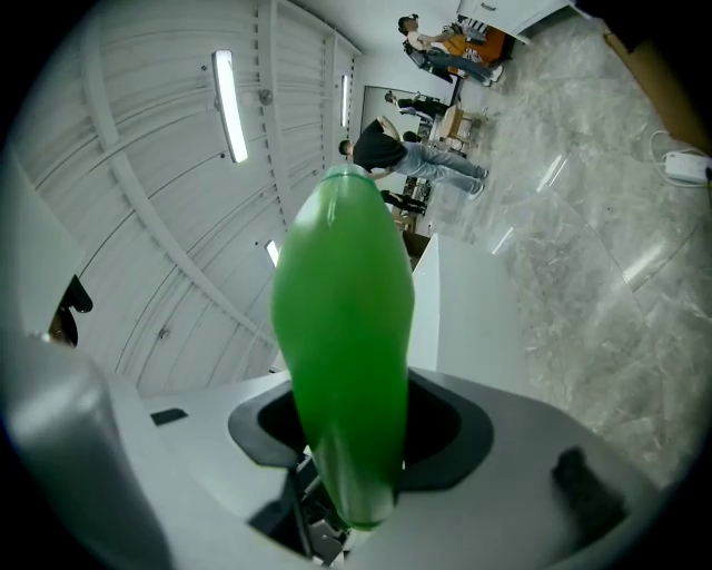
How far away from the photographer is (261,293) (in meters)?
3.050

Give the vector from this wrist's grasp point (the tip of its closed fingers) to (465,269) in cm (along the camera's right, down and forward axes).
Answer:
(65.5, -13.8, 82.2)

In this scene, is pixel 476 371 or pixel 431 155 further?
pixel 431 155

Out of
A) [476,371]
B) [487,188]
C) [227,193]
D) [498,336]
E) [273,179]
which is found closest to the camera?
[476,371]

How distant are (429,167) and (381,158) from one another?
1.790ft

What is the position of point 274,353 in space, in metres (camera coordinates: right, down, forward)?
(-2.055, 1.676, 3.628)

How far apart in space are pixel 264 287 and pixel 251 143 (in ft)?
8.162

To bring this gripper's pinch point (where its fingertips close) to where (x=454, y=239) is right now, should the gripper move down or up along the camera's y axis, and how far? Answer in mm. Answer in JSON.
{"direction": "up", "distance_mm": 367}

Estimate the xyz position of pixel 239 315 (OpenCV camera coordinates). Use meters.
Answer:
(-1.895, 0.502, 2.309)

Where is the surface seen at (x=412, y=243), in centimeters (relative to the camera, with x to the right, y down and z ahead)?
(83.5, -64.6, 256.9)

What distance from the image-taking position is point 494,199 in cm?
125.8

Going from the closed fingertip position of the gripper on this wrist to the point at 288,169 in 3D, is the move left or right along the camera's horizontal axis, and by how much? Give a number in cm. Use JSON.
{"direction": "left", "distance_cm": 130.5}

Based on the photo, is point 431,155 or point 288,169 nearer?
point 431,155

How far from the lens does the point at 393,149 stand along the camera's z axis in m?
1.507

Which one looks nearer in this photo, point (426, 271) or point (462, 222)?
point (426, 271)

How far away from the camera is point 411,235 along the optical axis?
98.73 inches

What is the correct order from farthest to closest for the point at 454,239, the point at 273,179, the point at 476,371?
the point at 273,179 → the point at 454,239 → the point at 476,371

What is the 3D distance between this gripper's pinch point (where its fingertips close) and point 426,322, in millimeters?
885

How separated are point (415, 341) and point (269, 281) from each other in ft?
10.364

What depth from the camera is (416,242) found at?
2541 millimetres

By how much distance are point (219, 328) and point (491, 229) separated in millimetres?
3654

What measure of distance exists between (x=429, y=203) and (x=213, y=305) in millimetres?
5243

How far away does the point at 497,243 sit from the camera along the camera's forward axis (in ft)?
3.772

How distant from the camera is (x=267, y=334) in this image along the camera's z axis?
3.265m

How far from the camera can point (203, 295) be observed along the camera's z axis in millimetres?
1713

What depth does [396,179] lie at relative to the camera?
502.4 cm

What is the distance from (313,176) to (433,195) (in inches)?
120.78
